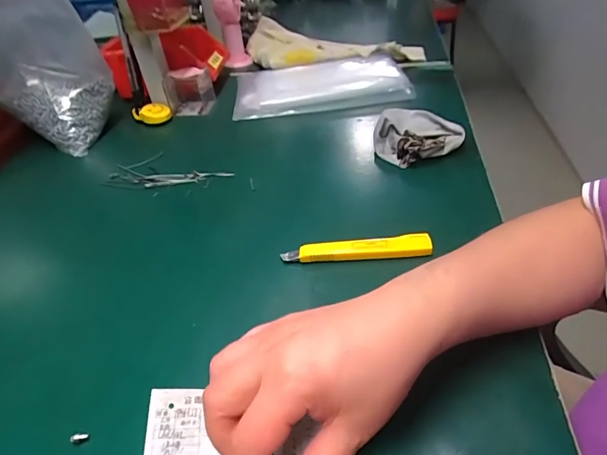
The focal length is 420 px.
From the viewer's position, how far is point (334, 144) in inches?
22.26

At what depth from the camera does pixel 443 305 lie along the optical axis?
0.723 ft

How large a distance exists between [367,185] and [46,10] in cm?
44.9

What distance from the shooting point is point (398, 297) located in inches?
8.91

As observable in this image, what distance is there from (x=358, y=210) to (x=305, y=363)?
40.3cm

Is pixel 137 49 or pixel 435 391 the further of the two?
pixel 137 49

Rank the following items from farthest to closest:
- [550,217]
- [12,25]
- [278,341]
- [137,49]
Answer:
[137,49]
[12,25]
[550,217]
[278,341]

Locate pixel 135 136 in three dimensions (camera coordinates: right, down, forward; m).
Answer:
(-0.254, -0.137, 0.647)

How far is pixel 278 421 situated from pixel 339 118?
47.4cm

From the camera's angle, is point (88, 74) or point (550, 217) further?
point (88, 74)

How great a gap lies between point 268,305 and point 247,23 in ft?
2.145

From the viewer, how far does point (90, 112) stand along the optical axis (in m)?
0.602

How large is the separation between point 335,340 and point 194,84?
20.60 inches

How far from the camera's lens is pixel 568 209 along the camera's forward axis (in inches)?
12.00

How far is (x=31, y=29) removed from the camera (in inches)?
21.79

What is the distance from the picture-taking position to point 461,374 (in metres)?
0.267

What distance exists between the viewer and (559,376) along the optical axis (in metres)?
0.475

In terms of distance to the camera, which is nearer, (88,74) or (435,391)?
(435,391)

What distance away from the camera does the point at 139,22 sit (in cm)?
58.0

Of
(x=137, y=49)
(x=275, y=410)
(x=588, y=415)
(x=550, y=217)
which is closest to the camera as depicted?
(x=275, y=410)

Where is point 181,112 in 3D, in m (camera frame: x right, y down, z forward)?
(-0.190, -0.178, 0.667)

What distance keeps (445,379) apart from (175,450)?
17.4 centimetres

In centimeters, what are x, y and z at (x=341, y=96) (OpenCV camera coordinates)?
(5.6, -19.2, 62.4)
